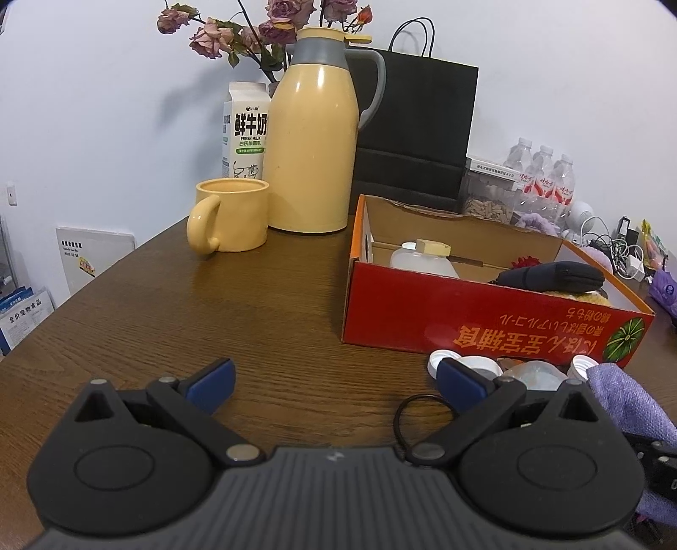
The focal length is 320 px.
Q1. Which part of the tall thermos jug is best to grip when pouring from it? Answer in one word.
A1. Handle

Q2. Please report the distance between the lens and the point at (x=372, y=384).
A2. approx. 20.6cm

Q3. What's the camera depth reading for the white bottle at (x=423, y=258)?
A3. approx. 30.3cm

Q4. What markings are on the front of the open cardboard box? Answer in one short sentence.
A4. It has upside-down printed characters and a round green design near its right end.

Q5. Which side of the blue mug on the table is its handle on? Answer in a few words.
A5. The mug is yellow; handle on left

